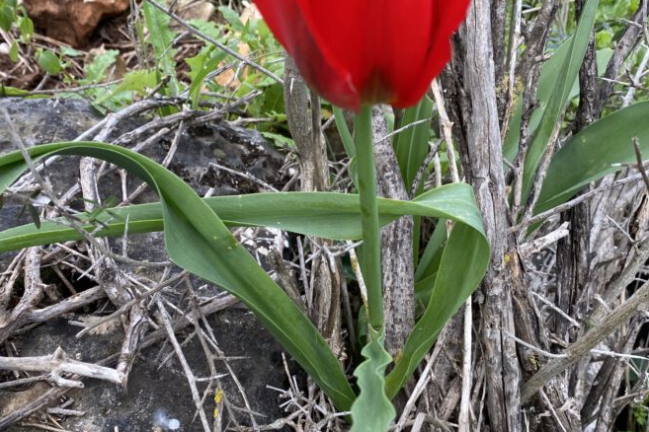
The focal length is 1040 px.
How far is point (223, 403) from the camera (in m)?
0.393
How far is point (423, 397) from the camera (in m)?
0.395
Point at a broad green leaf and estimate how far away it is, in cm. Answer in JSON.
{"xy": [564, 75], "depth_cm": 39.1}
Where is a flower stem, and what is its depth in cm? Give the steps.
Position in the image: (368, 217)
Opposite edges: (363, 106), (376, 333)
Span in pixels = √((376 - 363)² + (333 - 106)²) = 227 px
Physical span ≈ 6.4 cm
Distance from the camera = focal length · physical span / span in pixels = 1040 · 6.4 / 227 = 29.3 cm
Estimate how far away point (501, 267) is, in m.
0.381
